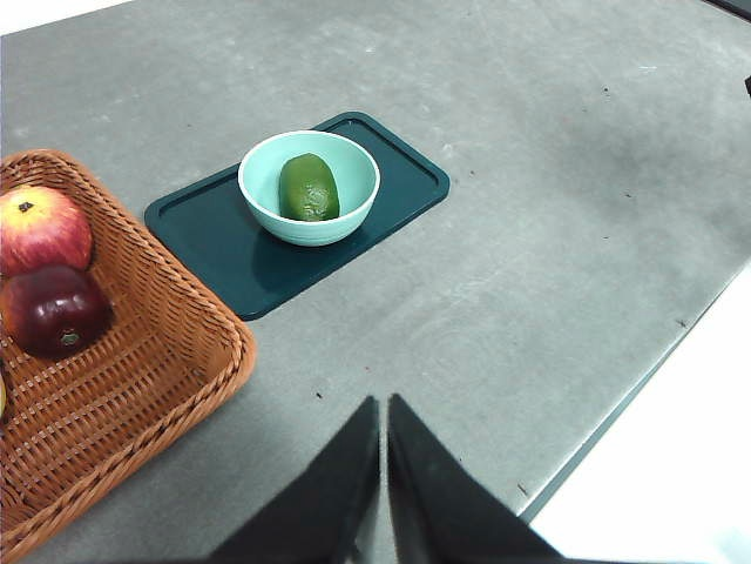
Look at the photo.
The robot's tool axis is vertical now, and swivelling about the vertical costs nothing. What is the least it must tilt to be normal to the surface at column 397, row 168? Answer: 1 deg.
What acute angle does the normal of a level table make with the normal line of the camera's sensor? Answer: 37 deg.
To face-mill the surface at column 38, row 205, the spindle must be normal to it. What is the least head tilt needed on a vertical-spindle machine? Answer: 14 deg.
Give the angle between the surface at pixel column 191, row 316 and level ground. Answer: 65 deg.
